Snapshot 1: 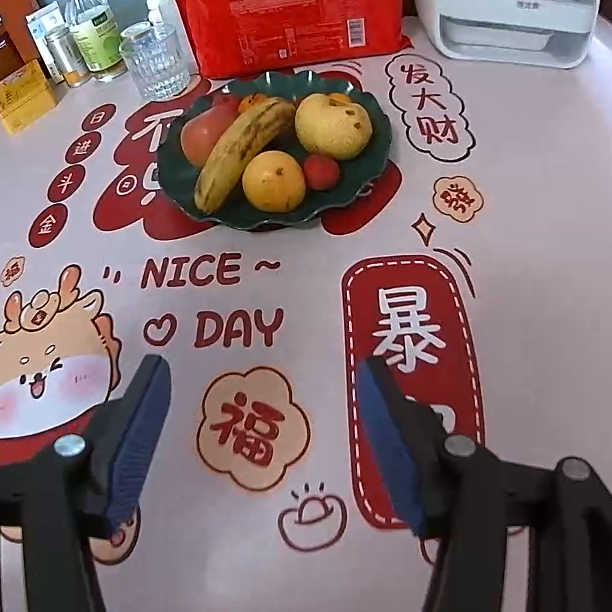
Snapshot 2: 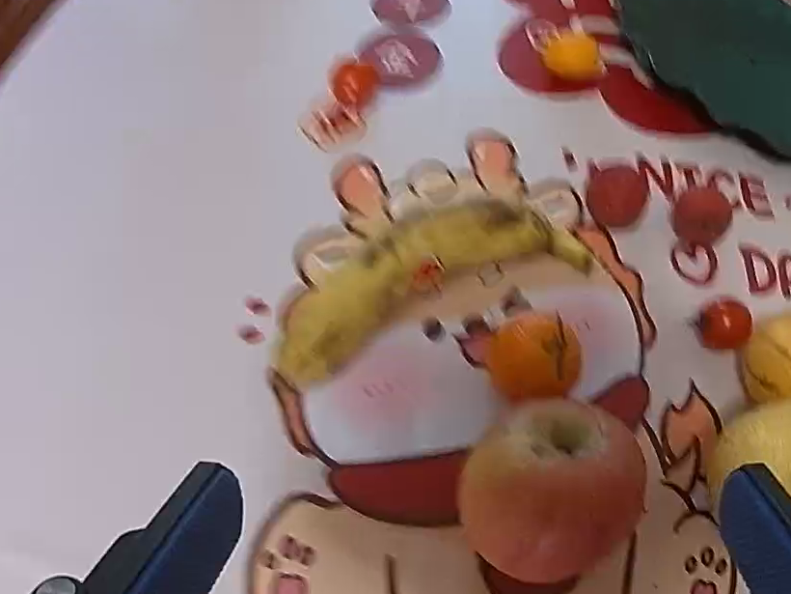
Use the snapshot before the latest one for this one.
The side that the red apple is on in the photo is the left.
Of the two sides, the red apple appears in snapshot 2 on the right.
